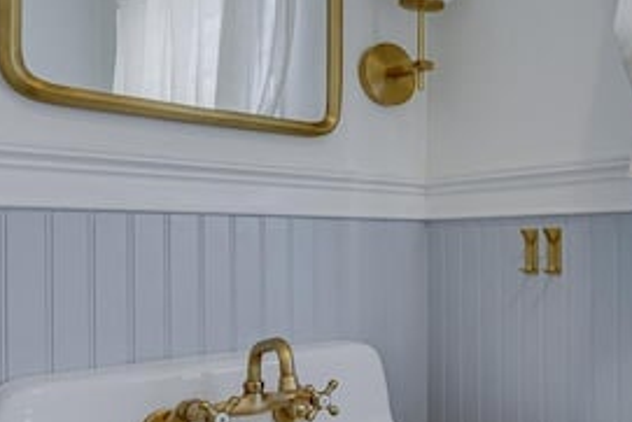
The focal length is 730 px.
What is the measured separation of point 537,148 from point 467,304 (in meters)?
0.33

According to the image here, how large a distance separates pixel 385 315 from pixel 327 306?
0.14 m

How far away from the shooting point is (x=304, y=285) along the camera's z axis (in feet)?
4.35

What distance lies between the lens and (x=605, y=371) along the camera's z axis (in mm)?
1090

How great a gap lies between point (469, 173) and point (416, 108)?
0.20 m

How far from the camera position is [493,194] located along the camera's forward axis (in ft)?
4.33

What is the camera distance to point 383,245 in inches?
56.6

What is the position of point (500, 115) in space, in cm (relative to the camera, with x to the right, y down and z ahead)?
(34, -18, 133)

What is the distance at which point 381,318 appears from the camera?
1421 mm

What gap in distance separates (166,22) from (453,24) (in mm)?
554

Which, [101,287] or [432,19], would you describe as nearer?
[101,287]

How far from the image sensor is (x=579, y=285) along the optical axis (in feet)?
3.75

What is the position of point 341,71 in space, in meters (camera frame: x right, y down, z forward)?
(0.06, -0.26, 1.39)

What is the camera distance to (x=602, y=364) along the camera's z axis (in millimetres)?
1095

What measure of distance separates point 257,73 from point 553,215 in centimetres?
56

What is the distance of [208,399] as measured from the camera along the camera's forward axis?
1.12 meters

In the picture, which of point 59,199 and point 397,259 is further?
point 397,259

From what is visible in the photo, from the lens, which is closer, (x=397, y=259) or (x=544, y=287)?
(x=544, y=287)

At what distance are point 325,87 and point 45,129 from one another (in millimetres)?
468

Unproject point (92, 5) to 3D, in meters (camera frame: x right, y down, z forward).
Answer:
(-0.30, -0.29, 1.16)

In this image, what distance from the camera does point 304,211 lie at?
1341 mm
